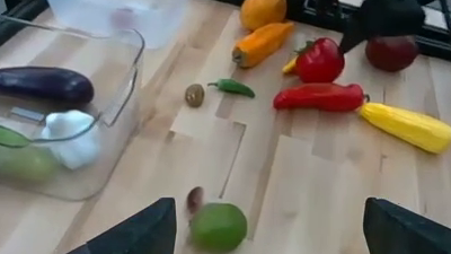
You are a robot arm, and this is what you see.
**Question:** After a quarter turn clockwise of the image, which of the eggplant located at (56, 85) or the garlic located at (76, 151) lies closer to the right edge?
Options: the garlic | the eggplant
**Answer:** the eggplant

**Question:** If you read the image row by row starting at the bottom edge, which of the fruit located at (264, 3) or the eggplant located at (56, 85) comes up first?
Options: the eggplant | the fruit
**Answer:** the eggplant

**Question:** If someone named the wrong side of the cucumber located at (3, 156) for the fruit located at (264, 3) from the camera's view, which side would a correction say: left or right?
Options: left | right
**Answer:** right

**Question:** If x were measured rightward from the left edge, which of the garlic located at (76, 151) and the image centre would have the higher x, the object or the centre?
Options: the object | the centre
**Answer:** the centre

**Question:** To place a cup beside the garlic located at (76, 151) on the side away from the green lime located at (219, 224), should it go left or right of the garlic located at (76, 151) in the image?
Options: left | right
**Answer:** left

